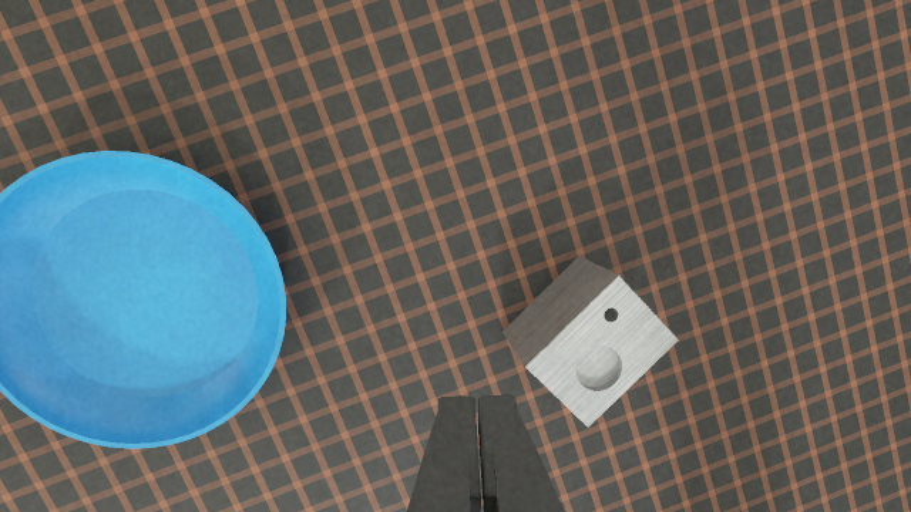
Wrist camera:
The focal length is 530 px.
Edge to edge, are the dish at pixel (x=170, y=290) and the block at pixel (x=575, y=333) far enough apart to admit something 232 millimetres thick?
Nope
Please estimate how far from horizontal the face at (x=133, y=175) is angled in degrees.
Approximately 44°
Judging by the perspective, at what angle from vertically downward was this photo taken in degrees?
Approximately 12°
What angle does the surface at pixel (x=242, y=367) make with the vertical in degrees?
Approximately 48°
